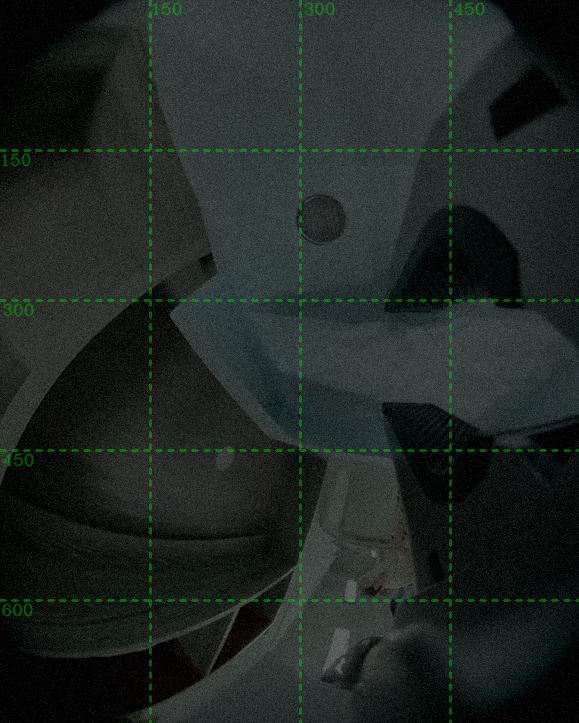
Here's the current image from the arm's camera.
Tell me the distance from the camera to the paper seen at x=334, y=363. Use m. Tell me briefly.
Roughly 0.170 metres.
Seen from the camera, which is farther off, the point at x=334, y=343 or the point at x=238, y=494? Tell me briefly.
The farther one is the point at x=238, y=494.
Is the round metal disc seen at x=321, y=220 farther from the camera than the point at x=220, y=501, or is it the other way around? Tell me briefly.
The point at x=220, y=501 is more distant.
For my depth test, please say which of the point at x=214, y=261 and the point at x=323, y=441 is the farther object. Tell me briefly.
The point at x=323, y=441 is further.
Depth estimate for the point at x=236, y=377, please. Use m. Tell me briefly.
Around 0.132 metres.
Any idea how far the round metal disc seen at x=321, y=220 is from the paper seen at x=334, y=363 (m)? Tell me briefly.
Estimated: 0.120 metres.
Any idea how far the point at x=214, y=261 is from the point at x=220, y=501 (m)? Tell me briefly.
Somewhere around 0.406 metres.
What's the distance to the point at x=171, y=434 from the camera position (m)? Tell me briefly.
0.221 metres or so.
